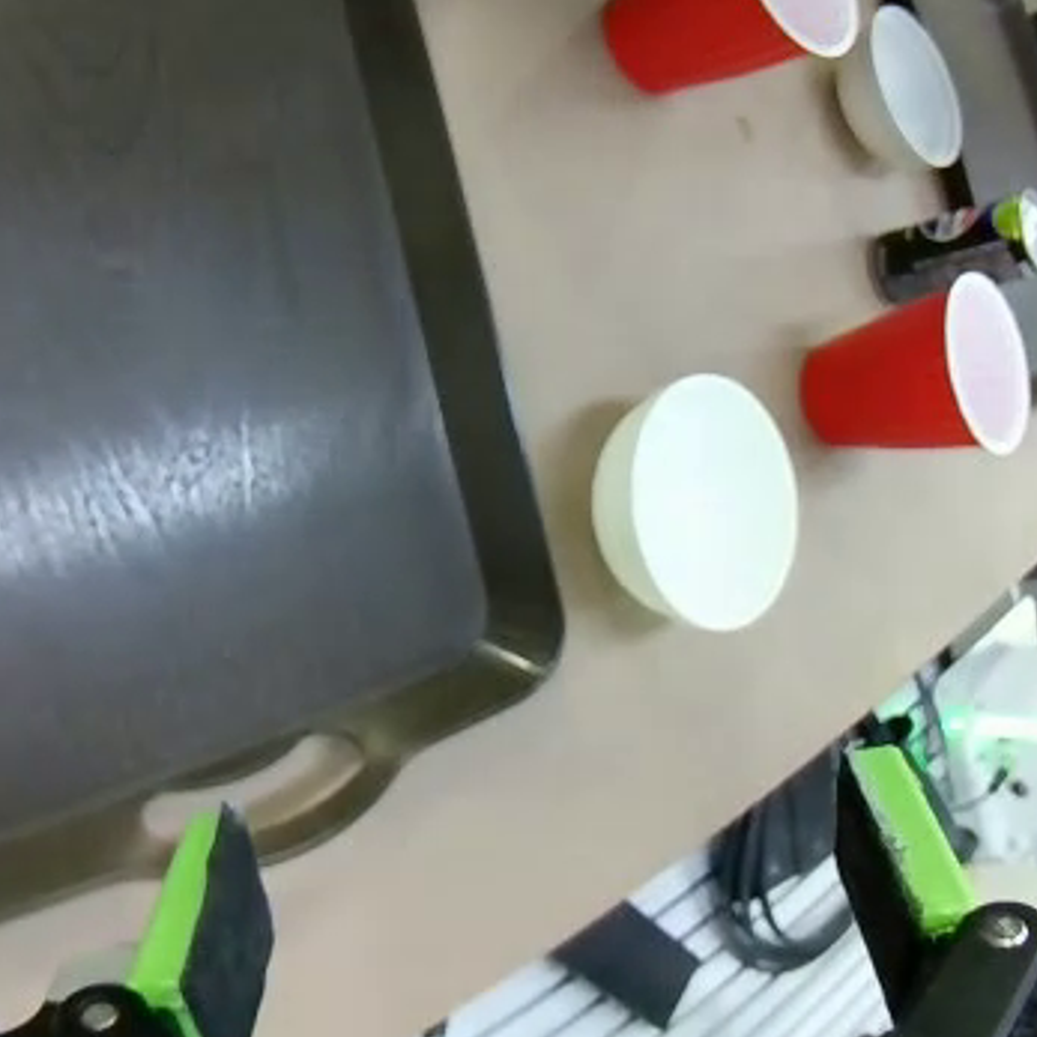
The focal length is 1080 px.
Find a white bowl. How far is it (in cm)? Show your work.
Location: (703, 500)
Endpoints: (693, 375), (693, 626)
Size in the image = 626 - 375 = 251 px
Real size ≈ 10.9 cm
Distance from the camera = focal length * real size / size in the image = 1080 * 10.9 / 251 = 46.9 cm
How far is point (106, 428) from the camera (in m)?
0.346
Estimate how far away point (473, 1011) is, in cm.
55.6
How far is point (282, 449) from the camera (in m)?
0.388
